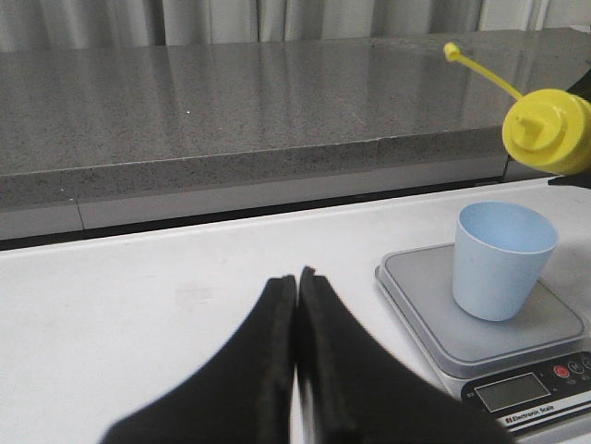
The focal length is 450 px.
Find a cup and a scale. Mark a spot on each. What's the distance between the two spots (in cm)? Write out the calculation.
Cup: pixel (505, 240), depth ≈ 40.0 cm
Scale: pixel (520, 369), depth ≈ 36.8 cm
Difference across the image ≈ 10.0 cm
Depth difference = 40.0 − 36.8 = 3.2 cm
Total distance = √(difference across the image² + depth difference²) = √(10.0² + 3.2²) = 10.5 cm
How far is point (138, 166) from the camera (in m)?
0.522
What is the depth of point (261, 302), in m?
0.106
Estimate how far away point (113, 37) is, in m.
1.065
